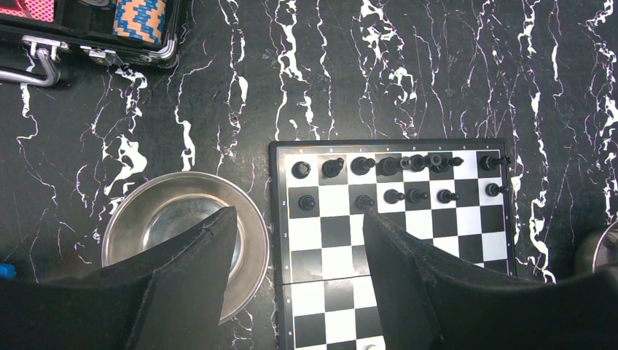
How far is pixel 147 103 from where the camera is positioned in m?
0.310

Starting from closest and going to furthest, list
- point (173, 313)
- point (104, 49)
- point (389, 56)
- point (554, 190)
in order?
1. point (173, 313)
2. point (104, 49)
3. point (389, 56)
4. point (554, 190)

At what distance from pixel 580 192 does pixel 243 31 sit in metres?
0.469

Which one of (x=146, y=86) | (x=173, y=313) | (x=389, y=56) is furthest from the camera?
(x=389, y=56)

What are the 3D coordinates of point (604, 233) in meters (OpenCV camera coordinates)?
(0.355, 0.065, 0.368)

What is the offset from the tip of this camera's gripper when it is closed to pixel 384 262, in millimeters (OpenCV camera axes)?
(31, 12, -37)

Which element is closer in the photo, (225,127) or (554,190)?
(225,127)

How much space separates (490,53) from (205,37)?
1.131 feet

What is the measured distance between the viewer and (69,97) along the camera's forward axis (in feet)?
0.972

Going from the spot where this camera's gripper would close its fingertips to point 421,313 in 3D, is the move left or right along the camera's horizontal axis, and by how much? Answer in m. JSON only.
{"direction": "right", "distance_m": 0.032}

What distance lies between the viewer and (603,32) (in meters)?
0.433

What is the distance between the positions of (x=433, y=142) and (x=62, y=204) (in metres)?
0.381

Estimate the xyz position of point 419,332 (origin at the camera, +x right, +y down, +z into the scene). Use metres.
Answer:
(0.029, 0.039, 0.079)

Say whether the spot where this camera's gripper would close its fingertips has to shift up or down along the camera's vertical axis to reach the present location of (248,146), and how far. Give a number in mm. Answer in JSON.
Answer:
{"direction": "up", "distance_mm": 51}

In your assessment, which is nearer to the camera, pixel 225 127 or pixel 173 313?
pixel 173 313

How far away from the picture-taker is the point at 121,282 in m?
0.062

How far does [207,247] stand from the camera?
4.13 inches

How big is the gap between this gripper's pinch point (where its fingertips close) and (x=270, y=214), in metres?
0.182

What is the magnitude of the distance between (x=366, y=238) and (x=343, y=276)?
19.7 cm

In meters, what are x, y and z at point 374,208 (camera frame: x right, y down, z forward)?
(0.076, 0.032, 0.334)

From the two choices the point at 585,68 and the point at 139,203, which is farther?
the point at 585,68

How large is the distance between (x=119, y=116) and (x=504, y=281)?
0.335 meters

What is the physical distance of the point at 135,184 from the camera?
0.304 m

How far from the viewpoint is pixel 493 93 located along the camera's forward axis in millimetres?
391

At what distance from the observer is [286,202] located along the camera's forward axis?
1.038 feet

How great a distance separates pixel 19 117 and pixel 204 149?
167 mm

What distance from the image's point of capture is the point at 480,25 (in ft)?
1.289
